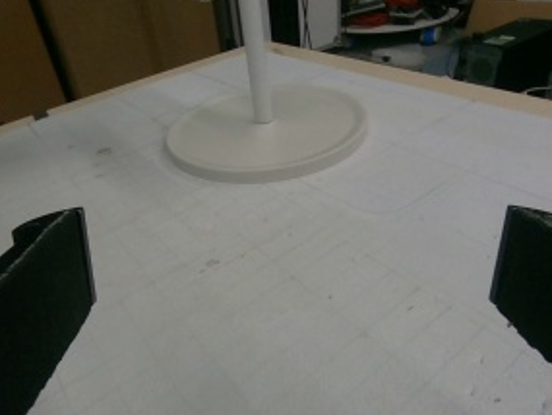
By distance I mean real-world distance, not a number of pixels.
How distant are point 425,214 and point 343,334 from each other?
0.122m

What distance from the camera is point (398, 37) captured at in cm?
258.1

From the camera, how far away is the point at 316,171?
36.9 centimetres

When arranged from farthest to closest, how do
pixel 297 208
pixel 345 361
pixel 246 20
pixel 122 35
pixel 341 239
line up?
pixel 122 35 → pixel 246 20 → pixel 297 208 → pixel 341 239 → pixel 345 361

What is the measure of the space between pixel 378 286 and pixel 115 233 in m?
0.200

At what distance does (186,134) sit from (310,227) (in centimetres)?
19.8

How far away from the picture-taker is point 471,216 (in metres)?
0.300

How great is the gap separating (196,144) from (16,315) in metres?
0.361

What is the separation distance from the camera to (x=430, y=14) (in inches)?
102.54

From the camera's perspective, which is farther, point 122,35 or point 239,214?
point 122,35

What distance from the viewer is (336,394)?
0.201 m

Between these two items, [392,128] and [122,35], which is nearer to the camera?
[392,128]

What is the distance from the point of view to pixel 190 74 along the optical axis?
642 millimetres

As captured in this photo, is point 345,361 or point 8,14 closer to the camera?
point 345,361

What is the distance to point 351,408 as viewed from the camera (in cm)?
19.5

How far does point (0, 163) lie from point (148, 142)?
16.9 cm

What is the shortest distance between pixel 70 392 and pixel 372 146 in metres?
0.310

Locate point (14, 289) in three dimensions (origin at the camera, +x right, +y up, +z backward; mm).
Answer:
(-41, -13, -63)

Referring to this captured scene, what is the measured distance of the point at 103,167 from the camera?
0.416 metres

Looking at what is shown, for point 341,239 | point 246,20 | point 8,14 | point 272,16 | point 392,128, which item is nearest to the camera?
point 341,239

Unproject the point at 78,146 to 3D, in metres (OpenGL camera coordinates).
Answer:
(-0.225, 0.069, -0.463)

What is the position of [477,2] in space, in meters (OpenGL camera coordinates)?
(1.112, 1.134, -2.398)

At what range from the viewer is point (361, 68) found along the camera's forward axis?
0.581 metres
